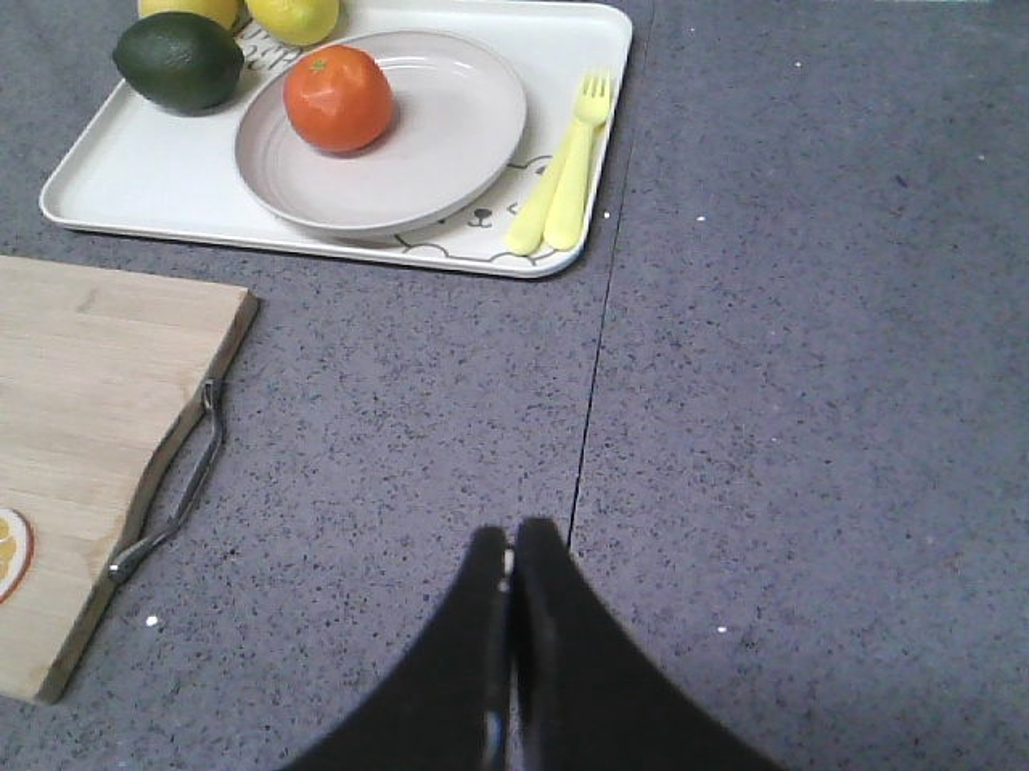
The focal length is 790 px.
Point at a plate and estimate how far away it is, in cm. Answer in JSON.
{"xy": [452, 140], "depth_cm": 55.3}
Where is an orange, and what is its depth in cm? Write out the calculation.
Location: (338, 95)
Edge pixels: (287, 116), (388, 82)
Span in the image = sqrt((388 - 287)**2 + (116 - 82)**2) = 107 px
Physical span ~ 7.0 cm
Depth = focal length * physical span / span in the image = 790 * 7.0 / 107 = 51.7 cm
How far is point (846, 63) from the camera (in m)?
0.564
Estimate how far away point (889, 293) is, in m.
0.449
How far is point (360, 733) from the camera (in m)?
0.066
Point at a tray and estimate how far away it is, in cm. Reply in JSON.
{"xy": [148, 172], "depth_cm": 56.5}
